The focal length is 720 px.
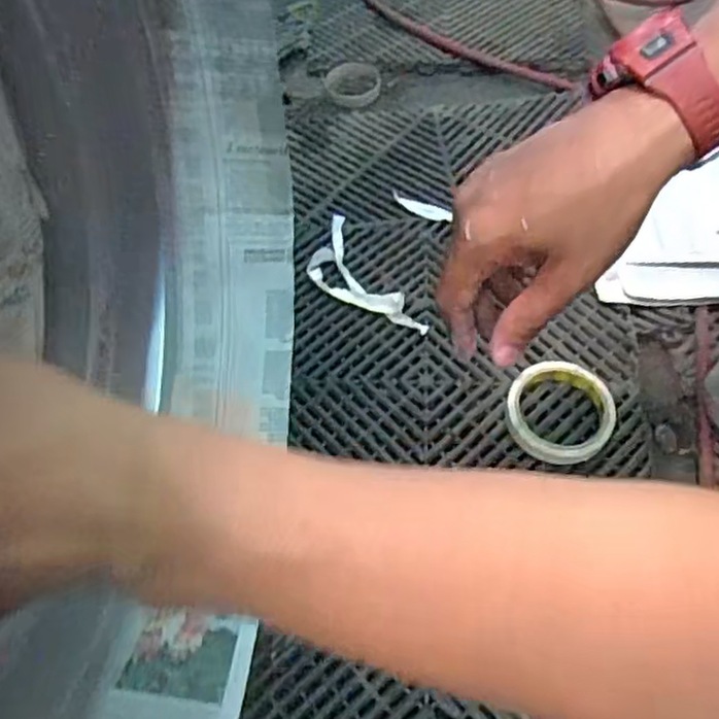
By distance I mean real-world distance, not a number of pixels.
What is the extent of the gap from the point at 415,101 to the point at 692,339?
48.6 centimetres

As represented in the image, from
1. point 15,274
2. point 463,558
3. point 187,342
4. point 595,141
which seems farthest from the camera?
point 187,342

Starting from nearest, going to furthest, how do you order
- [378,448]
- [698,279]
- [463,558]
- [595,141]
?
1. [463,558]
2. [595,141]
3. [378,448]
4. [698,279]

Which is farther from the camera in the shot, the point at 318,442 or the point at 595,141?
the point at 318,442

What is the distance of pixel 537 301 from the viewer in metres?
0.378

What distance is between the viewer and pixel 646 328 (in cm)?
71.5

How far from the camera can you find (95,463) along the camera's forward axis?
0.678 ft

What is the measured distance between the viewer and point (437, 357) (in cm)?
70.0

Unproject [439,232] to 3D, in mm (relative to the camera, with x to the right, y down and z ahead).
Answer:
(90, -143, 808)

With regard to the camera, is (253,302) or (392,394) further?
(392,394)

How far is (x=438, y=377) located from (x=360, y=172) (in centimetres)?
31.9

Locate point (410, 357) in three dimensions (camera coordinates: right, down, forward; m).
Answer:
(0.050, -0.002, 0.703)

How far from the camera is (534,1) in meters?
1.080

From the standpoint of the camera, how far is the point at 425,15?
106.8cm

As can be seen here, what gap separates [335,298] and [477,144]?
0.308 metres

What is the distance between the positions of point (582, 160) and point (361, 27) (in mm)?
819

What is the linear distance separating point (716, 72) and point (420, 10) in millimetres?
835

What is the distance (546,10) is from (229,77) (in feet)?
2.594

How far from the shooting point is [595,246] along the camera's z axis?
362mm

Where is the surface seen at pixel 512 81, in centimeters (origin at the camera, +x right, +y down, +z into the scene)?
(21.0, -38.1, 98.4)

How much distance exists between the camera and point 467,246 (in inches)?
14.59

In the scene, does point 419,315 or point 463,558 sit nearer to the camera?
point 463,558

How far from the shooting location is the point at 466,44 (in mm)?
1037
